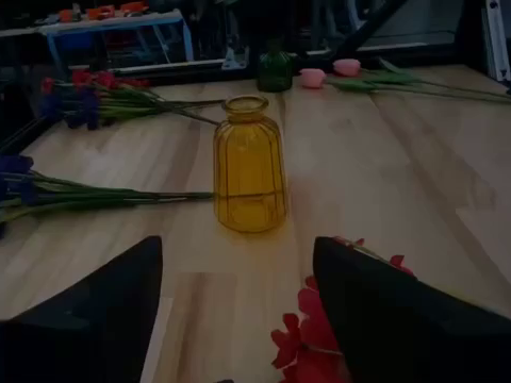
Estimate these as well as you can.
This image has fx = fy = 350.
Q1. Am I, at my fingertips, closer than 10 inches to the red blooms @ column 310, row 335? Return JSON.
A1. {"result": true}

